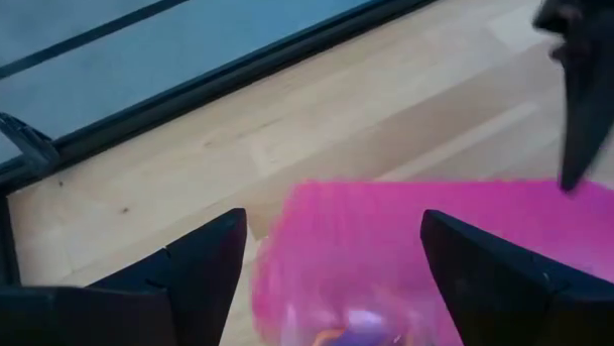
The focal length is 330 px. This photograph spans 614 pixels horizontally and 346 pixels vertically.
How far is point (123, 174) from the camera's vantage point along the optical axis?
293mm

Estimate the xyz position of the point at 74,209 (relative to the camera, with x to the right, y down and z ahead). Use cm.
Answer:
(-20.4, 3.2, 28.1)

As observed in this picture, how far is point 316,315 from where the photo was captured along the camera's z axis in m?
0.245

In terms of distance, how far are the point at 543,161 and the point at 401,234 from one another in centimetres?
14.6

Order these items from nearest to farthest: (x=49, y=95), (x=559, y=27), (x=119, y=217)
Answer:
(x=559, y=27) < (x=119, y=217) < (x=49, y=95)

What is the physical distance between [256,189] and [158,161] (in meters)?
0.096

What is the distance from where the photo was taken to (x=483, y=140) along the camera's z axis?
0.969ft

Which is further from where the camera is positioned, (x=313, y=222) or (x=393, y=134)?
(x=393, y=134)

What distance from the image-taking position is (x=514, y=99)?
12.21 inches

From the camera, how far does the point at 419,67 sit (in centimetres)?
32.6

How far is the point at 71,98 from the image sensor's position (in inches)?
42.78

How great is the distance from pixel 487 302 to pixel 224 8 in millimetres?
1373

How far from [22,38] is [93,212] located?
4.509ft

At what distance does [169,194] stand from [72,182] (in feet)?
0.302

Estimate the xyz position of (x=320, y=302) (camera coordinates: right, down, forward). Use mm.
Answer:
(10, 98, 249)

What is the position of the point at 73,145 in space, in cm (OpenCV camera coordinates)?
(-20.8, -2.4, 28.5)

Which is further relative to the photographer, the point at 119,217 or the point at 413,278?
the point at 119,217

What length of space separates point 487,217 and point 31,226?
1.258 feet

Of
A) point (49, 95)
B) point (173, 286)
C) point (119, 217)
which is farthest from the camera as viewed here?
point (49, 95)

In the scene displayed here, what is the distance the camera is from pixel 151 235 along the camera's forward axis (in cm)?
27.2

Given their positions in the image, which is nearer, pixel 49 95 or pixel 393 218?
pixel 393 218

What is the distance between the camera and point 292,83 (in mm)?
322

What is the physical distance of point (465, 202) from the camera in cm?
27.2
